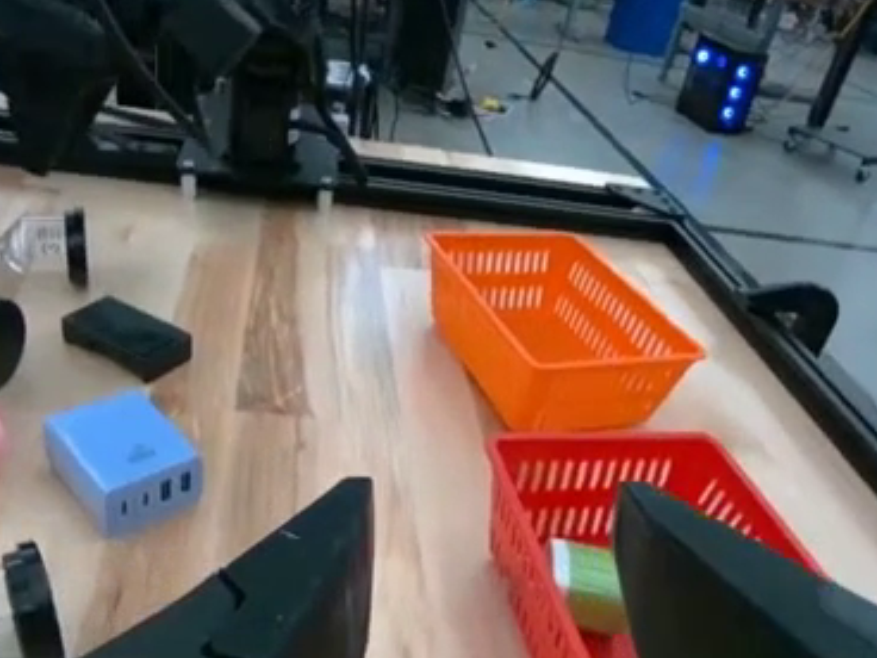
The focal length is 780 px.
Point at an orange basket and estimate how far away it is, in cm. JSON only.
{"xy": [565, 325], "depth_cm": 52.4}
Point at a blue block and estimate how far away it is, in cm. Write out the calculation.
Position in the image: (127, 454)
Edge pixels: (67, 485), (182, 433)
Size in the image = √((182 - 67)² + (485 - 433)²) = 126 px
True size ≈ 5.1 cm
Depth = focal length · true size / size in the image = 780 · 5.1 / 126 = 31.6 cm
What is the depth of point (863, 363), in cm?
265.8
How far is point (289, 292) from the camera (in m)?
0.512
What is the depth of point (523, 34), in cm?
528.7
